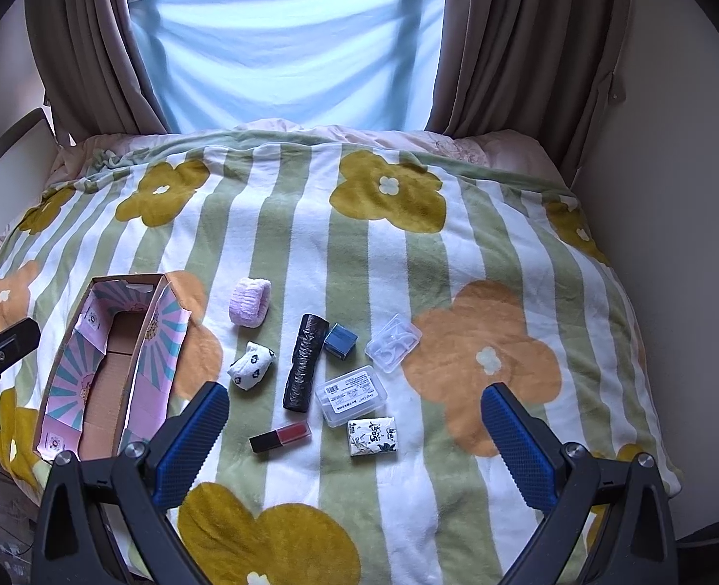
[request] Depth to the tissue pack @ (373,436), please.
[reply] 13.8 in
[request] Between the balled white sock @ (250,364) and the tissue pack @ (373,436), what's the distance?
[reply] 7.6 in
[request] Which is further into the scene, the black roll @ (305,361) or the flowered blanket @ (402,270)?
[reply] the flowered blanket
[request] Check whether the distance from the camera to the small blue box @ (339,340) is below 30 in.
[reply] yes
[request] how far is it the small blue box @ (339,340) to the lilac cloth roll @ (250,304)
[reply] 5.8 in
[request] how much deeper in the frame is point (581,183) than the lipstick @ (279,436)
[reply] 16.8 in
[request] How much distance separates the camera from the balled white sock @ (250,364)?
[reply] 15.1 in
